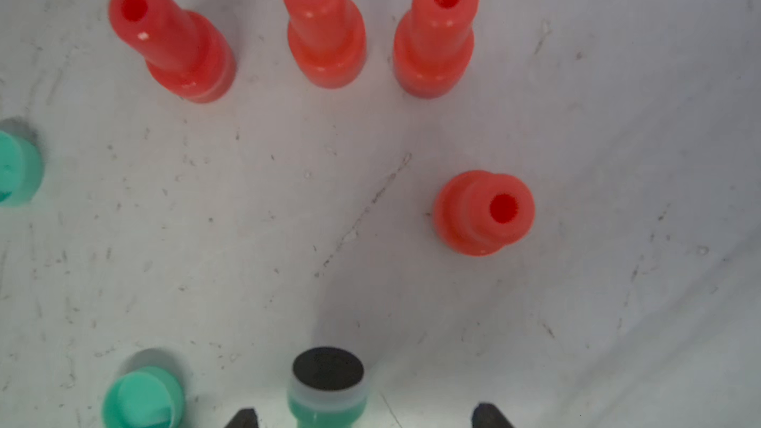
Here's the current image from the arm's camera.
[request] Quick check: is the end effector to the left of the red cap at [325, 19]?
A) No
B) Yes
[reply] A)
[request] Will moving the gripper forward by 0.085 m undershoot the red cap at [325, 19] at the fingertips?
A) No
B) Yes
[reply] A)
